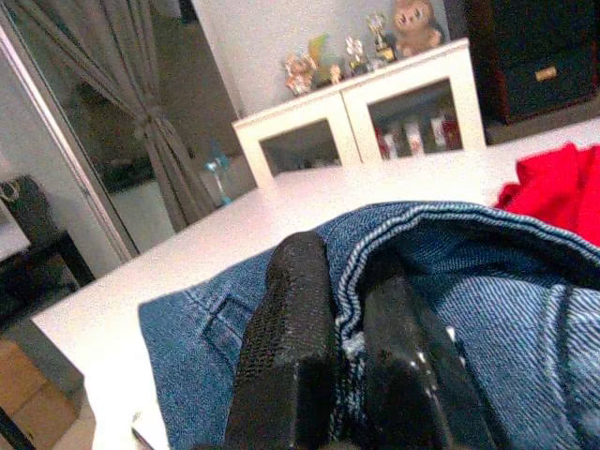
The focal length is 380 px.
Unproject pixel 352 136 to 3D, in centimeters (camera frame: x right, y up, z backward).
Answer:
(15.2, 28.8, -120.8)

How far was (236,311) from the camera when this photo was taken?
110mm

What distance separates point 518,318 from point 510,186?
1.520 ft

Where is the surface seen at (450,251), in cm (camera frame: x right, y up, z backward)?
(3.3, -0.6, -8.6)

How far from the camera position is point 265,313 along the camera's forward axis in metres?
0.065

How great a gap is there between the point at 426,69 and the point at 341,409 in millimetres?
1186

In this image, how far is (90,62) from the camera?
1.524 metres

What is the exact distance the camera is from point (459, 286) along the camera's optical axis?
8.5cm

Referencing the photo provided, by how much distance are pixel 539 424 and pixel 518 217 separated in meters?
0.040

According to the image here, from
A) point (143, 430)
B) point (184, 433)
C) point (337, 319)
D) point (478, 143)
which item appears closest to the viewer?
point (337, 319)

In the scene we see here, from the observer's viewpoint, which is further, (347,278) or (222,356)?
(222,356)

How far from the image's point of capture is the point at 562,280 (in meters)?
0.086

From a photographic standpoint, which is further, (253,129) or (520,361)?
(253,129)

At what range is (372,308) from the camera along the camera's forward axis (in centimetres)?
6.4

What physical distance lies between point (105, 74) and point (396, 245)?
1.795 metres

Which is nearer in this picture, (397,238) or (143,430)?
(397,238)

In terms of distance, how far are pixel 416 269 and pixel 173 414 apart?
7.5 centimetres

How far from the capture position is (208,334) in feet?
0.359

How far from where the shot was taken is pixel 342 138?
1.213 metres

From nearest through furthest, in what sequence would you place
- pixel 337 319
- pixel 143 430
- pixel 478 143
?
pixel 337 319
pixel 143 430
pixel 478 143

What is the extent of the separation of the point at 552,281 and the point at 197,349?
0.305 ft

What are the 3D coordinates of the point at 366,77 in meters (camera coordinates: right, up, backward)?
(0.184, 0.446, -1.127)

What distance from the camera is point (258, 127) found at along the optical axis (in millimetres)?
1258
